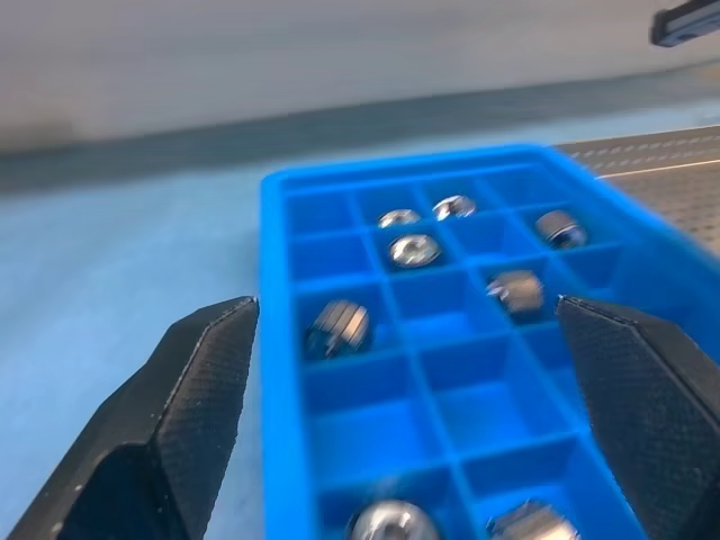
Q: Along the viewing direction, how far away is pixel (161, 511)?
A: ~6.2 centimetres
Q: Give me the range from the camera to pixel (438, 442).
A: ~17.3 centimetres
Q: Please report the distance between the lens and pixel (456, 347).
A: ~21.0 centimetres
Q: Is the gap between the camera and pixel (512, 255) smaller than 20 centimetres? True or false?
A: false
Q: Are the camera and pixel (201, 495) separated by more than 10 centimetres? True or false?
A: false
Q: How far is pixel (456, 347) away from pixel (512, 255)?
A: ~11.3 centimetres
